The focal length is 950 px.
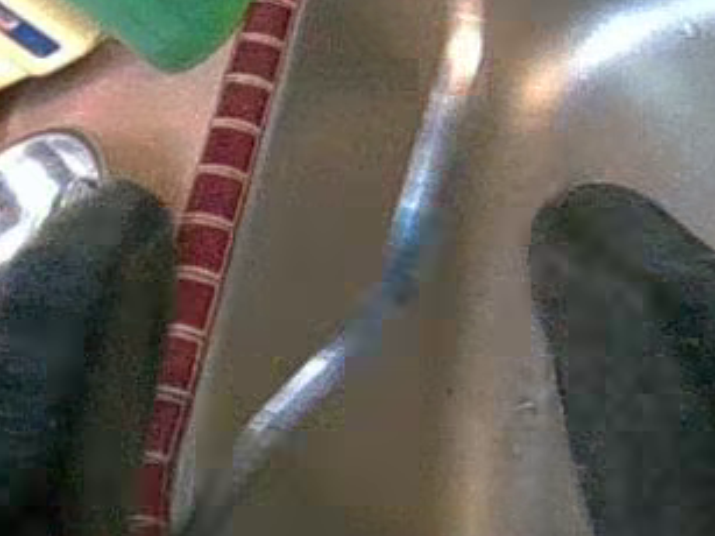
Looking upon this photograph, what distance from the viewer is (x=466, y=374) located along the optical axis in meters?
0.38

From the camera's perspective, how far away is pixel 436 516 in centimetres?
36.0

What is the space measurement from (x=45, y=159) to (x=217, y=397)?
0.400 ft

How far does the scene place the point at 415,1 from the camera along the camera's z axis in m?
0.37

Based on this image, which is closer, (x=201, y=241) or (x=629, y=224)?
(x=629, y=224)

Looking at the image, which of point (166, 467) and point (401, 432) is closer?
point (166, 467)

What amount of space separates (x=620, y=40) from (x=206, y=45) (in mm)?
182

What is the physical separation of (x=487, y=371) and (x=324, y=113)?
0.12m

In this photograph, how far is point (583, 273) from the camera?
9.2 cm

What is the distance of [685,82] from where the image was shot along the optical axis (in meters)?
0.39

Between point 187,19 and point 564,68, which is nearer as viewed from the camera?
point 187,19

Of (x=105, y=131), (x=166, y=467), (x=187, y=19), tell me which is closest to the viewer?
(x=166, y=467)

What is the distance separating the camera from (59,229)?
0.09m

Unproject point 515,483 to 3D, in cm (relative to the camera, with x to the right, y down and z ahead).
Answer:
(5.8, 8.0, 36.8)

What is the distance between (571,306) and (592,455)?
0.01 m

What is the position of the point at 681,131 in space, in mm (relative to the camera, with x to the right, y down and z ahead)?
(130, -56, 386)

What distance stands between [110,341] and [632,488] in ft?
0.14

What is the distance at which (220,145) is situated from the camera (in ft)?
1.04

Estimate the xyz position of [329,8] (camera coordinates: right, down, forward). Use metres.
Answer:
(-0.011, -0.099, 0.349)

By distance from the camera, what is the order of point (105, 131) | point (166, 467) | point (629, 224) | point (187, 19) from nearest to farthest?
point (629, 224)
point (166, 467)
point (187, 19)
point (105, 131)

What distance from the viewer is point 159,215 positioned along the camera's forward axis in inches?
3.64

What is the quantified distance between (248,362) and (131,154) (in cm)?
10.2

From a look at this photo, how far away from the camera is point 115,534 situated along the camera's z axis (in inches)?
2.79
